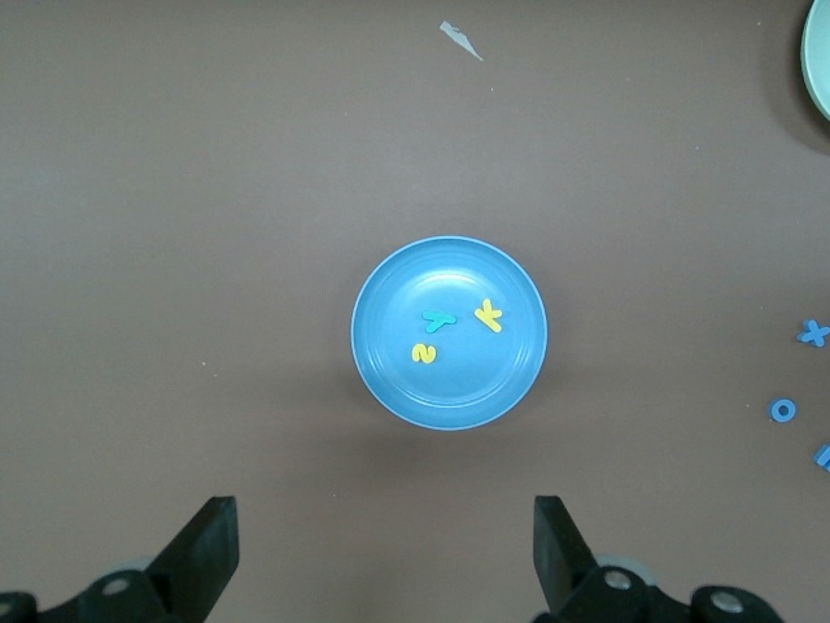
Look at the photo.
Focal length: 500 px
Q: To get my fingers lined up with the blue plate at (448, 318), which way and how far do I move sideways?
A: 0.040 m to the right.
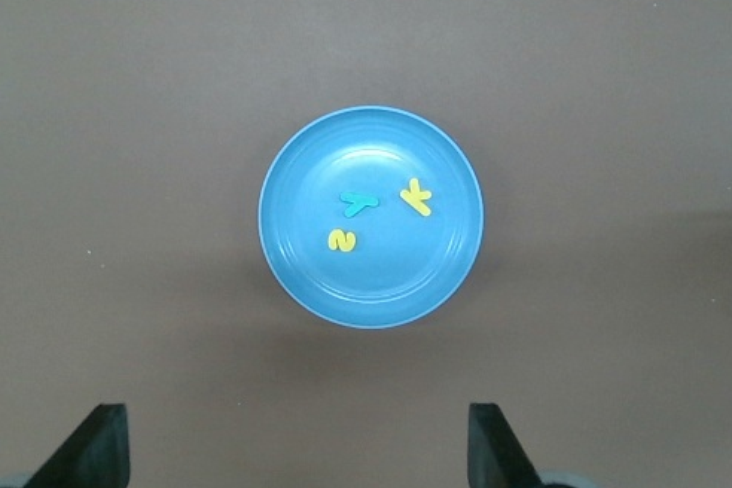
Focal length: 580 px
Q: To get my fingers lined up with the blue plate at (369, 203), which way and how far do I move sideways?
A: 0.040 m to the right.
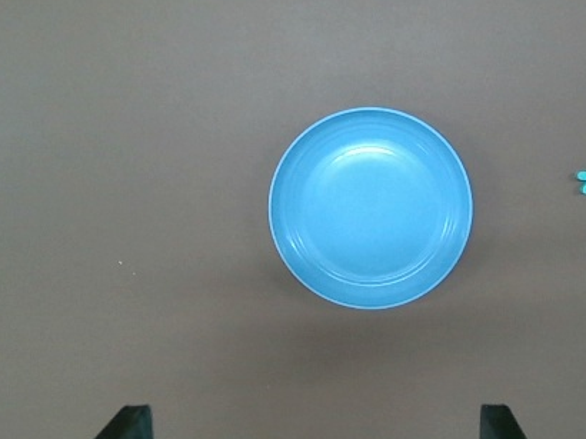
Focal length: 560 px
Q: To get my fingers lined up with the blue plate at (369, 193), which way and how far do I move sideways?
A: 0.026 m to the right.
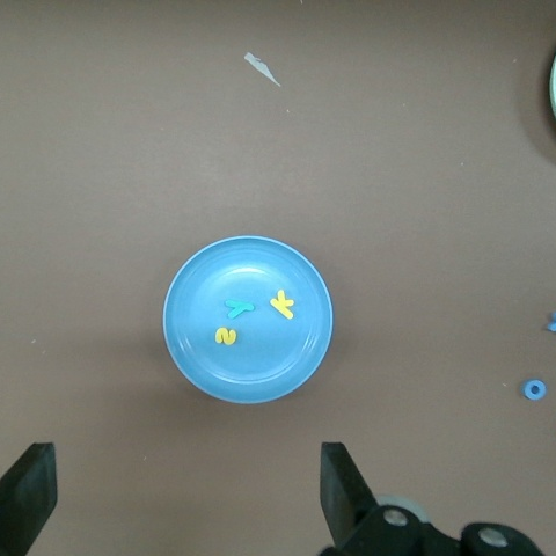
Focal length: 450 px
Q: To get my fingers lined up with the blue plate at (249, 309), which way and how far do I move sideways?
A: 0.048 m to the right.
